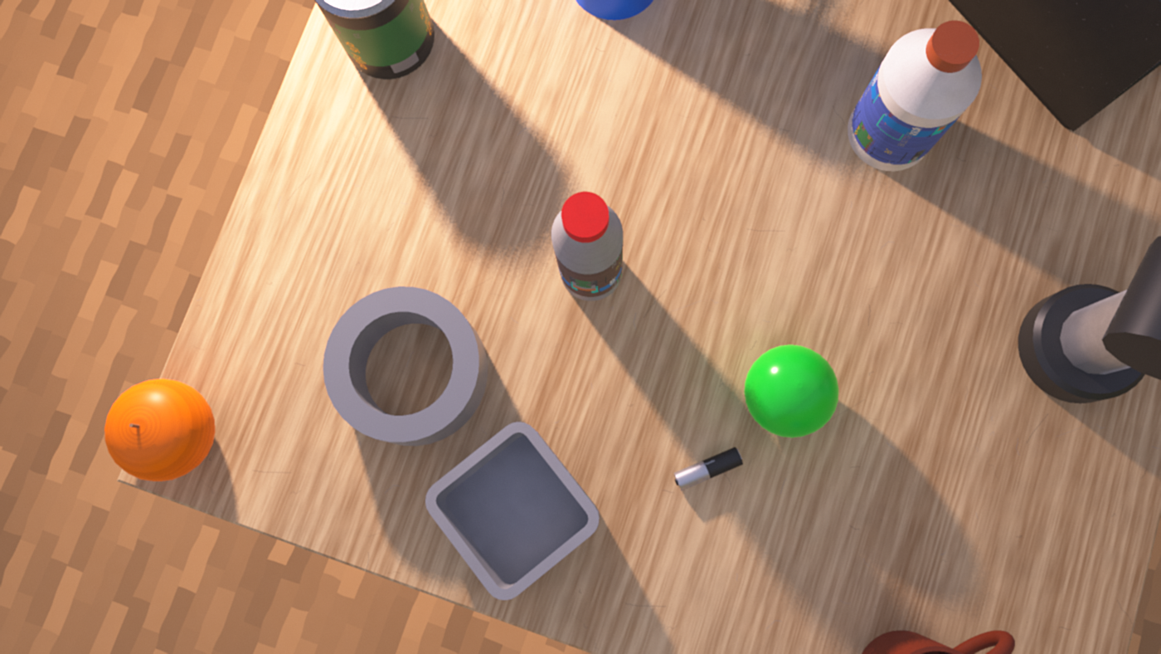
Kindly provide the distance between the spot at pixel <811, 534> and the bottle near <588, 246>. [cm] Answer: Roughly 27.7 cm.
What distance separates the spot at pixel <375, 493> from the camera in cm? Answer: Roughly 73.2 cm.
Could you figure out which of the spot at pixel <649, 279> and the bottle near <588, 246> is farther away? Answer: The spot at pixel <649, 279>.
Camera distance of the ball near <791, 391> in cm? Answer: Roughly 66.9 cm.
